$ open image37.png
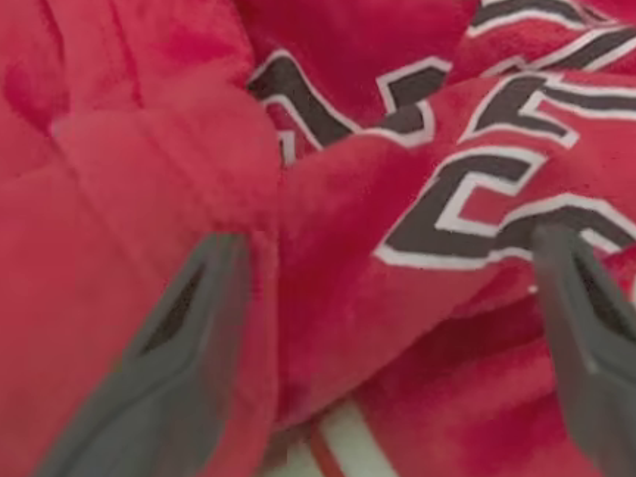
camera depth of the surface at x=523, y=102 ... 13.6 centimeters.
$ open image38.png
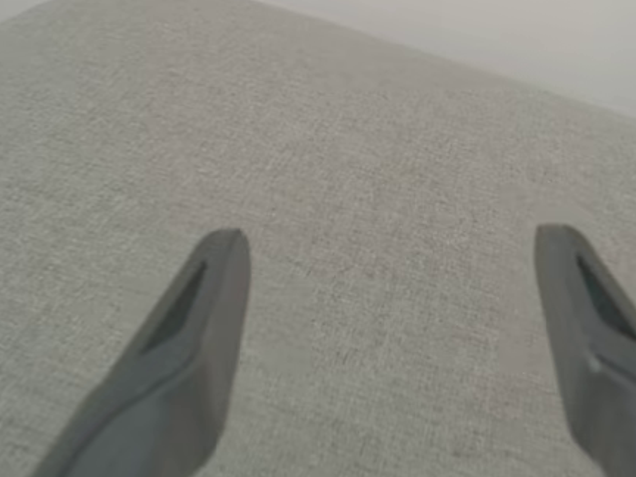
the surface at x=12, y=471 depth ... 22.0 centimeters.
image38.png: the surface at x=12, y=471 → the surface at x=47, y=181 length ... 12.5 centimeters.
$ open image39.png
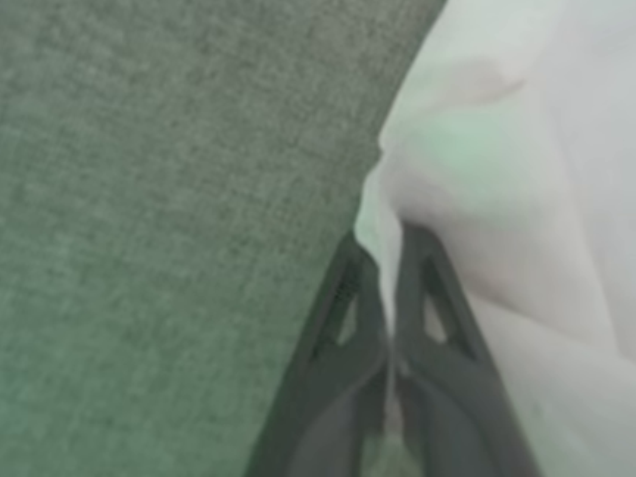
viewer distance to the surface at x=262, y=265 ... 10.3 centimeters.
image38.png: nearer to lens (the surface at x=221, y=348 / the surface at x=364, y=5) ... The surface at x=221, y=348.
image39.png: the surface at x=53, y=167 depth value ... 9.2 centimeters.
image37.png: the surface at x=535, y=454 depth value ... 14.1 centimeters.
